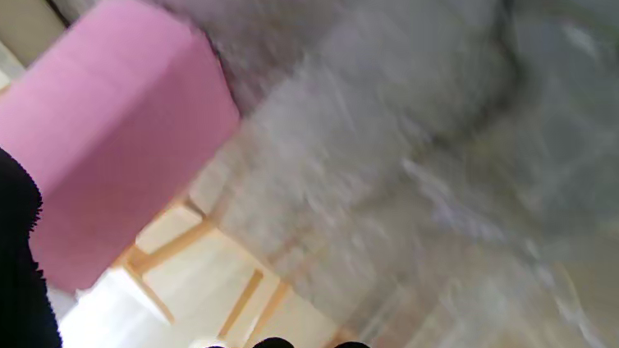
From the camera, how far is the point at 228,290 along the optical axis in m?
0.481

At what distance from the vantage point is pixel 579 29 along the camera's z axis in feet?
0.266

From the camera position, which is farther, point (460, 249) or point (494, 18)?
point (460, 249)

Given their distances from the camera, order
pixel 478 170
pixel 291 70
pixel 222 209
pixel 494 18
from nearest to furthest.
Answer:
pixel 494 18
pixel 478 170
pixel 291 70
pixel 222 209

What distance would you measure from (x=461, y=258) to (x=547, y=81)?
0.091m

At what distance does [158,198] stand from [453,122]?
0.385 ft

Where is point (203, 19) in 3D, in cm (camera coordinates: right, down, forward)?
(-3.7, -5.3, 15.8)

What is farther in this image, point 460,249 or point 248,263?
point 248,263

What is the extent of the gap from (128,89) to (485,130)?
0.362ft

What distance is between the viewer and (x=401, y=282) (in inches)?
9.17

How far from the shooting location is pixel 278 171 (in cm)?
22.9

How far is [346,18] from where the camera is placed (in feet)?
0.371

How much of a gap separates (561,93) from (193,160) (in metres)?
0.135

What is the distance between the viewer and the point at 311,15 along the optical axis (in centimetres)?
12.0

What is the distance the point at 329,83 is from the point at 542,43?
6.2 centimetres

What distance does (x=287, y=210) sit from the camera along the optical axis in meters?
0.271

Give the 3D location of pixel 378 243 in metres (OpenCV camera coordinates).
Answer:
(0.030, 0.032, 0.211)

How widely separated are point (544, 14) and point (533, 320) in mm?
122

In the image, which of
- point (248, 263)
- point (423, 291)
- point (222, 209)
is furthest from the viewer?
point (248, 263)

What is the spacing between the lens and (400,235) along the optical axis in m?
0.191

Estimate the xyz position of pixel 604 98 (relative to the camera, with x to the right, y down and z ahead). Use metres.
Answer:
(0.048, -0.012, 0.087)

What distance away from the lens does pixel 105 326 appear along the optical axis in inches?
16.84

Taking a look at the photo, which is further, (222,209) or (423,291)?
(222,209)
